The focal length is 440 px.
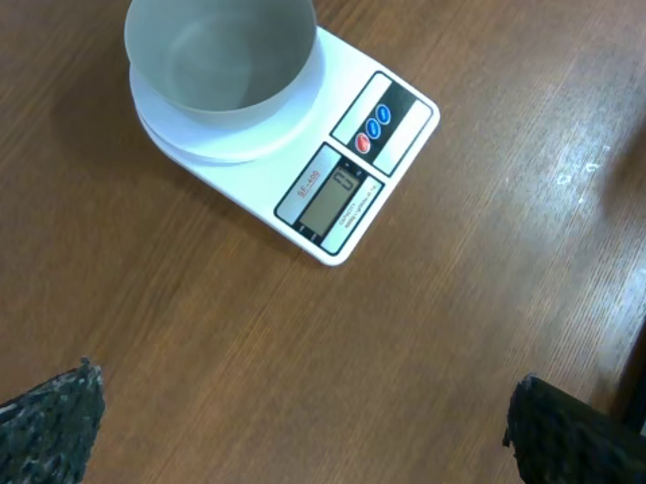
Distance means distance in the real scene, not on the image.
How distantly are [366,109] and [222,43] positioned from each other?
0.381 feet

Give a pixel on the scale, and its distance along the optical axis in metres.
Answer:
[346, 167], 0.323 metres

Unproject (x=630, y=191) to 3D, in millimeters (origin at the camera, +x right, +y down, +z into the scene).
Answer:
(244, -40, 348)

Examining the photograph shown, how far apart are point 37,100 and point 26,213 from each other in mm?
96

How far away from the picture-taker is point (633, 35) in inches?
14.95

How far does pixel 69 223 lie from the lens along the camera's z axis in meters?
0.326

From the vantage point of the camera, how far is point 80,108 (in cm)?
34.7

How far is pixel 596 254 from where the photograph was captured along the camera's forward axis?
336mm

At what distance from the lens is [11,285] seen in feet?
1.031

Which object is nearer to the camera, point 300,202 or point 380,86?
point 300,202

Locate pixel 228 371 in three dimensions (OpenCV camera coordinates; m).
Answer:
(-0.067, 0.092, 0.307)

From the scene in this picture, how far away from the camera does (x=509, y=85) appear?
0.365 metres

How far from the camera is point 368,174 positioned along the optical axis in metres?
0.325

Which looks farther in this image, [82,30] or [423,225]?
[82,30]

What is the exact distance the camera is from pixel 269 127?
0.303 meters

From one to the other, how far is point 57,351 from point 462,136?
34.6 cm

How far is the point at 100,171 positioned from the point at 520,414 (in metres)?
0.336

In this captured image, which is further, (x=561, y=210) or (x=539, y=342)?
(x=561, y=210)
